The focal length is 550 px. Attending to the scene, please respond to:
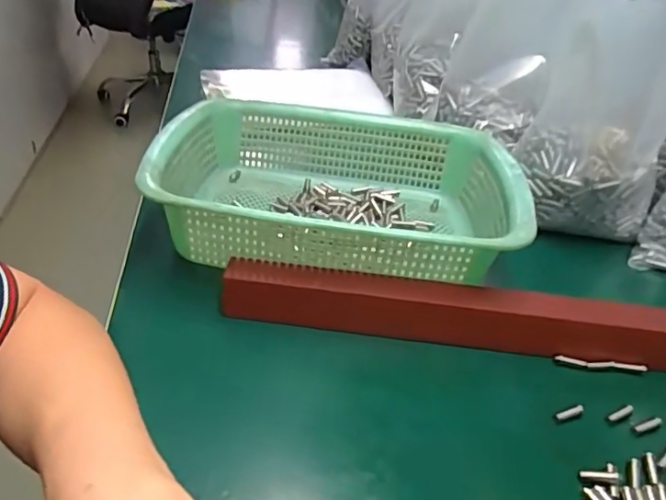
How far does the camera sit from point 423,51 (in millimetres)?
732

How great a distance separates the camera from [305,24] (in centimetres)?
153.1

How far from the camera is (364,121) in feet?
1.813

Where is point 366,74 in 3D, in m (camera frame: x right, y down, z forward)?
(0.049, -0.258, 0.816)

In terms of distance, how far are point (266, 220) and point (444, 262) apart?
0.131 meters

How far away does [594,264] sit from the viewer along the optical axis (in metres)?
0.553

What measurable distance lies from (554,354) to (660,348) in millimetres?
69

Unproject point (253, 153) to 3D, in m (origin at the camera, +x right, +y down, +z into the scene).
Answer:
(-0.082, -0.099, 0.567)

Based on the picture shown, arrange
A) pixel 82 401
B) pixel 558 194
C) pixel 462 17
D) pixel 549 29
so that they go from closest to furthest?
pixel 82 401, pixel 558 194, pixel 549 29, pixel 462 17

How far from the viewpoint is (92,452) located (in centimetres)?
22.8

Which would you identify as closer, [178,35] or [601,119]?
[601,119]

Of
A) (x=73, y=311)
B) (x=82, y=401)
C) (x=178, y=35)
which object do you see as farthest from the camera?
(x=178, y=35)

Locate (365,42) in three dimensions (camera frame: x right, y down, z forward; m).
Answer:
(0.051, -0.335, 0.895)

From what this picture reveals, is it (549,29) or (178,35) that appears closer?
(549,29)

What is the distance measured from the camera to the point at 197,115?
1.684ft

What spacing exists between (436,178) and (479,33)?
223 mm

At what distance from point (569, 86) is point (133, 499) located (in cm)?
57.7

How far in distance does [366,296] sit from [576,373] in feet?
0.524

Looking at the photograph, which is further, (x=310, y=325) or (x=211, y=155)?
(x=211, y=155)

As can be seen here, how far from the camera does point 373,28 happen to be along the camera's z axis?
33.92 inches

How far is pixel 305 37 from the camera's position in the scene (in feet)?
5.129

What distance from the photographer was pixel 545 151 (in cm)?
52.2
